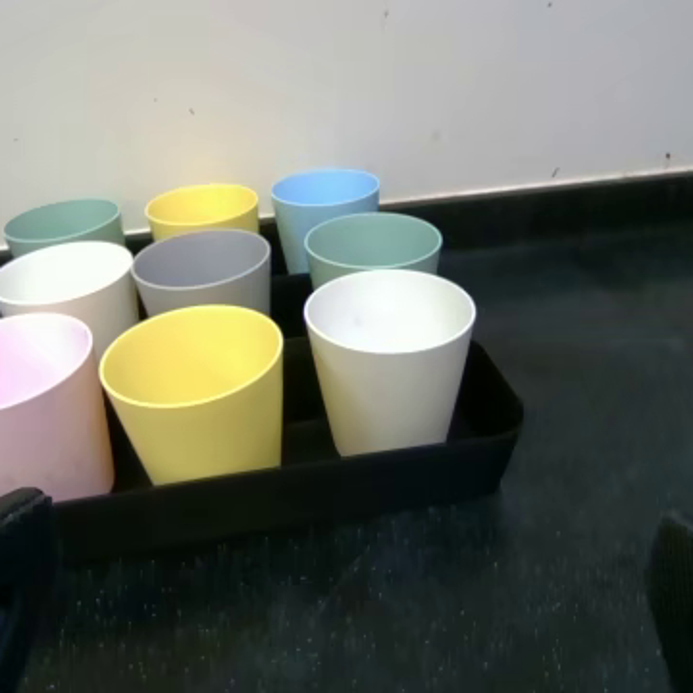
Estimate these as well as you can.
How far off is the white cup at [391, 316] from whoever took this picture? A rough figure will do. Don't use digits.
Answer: three hundred eleven millimetres
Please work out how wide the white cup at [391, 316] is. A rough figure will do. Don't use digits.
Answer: sixty-five millimetres
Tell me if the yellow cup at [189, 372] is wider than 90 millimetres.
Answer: no
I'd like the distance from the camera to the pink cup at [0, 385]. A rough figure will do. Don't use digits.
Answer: two hundred eighty-two millimetres
